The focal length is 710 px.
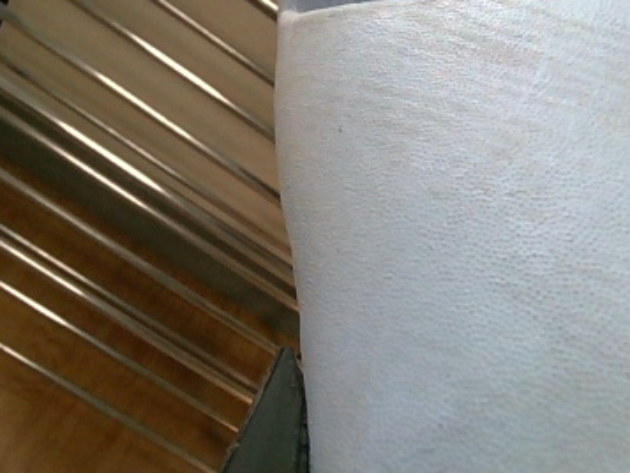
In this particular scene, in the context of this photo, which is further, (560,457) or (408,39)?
(408,39)

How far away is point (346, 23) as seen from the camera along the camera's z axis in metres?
0.094

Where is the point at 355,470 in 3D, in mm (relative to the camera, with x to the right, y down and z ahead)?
(4, 22, 67)

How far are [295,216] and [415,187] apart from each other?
0.017 metres

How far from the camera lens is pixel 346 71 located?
0.088 m

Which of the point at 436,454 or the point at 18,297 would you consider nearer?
the point at 436,454

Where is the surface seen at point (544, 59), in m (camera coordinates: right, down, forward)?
(0.026, -0.021, 0.083)

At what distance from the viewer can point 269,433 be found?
0.072 m

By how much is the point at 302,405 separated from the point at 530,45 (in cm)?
4.9

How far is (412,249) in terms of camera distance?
72 mm

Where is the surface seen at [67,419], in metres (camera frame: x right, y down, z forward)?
(-0.214, 0.158, 0.597)

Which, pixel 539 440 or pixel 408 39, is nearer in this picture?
pixel 539 440

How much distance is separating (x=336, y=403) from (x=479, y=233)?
0.023 metres

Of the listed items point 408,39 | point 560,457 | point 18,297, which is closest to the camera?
point 560,457

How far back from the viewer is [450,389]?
65mm

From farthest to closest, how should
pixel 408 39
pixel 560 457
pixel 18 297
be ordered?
pixel 18 297, pixel 408 39, pixel 560 457

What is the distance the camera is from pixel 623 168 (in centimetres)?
7.3

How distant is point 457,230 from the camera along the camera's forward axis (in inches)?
2.82

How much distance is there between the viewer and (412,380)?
0.219 feet

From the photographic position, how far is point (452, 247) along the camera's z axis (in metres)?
0.071

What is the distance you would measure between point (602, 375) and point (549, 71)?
0.036 m

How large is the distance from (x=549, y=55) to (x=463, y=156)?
0.018 metres
